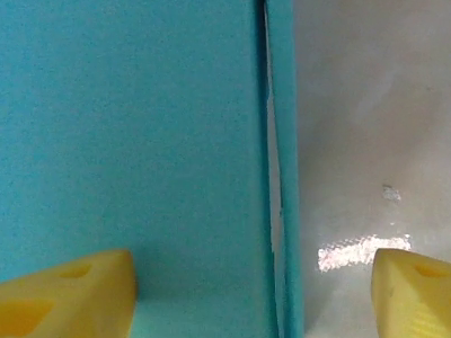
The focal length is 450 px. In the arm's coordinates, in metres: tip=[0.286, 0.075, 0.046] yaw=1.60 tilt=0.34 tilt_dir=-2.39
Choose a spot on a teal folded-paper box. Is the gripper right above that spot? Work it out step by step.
Teal folded-paper box: at (83, 62)
Going straight down, the gripper lands at: (253, 271)
Offset right in the image: about -0.036 m
Offset up in the image: about 0.043 m
Image right, in the arm's axes = (cos(yaw), sin(yaw)) = (cos(1.60), sin(1.60)) = (-0.029, 1.000)
Image up, in the arm's axes = (-sin(yaw), cos(yaw)) = (-1.000, -0.029)
Move = offset right * image right + offset up * image up = -0.036 * (-0.029, 1.000) + 0.043 * (-1.000, -0.029) = (-0.042, -0.037) m
Target = tip + move = (0.286, 0.075) + (-0.042, -0.037) = (0.244, 0.038) m
Length of the move = sqrt((-0.042)^2 + (-0.037)^2) = 0.056 m
Lined up (within 0.02 m)? 0.056 >= 0.02, so no
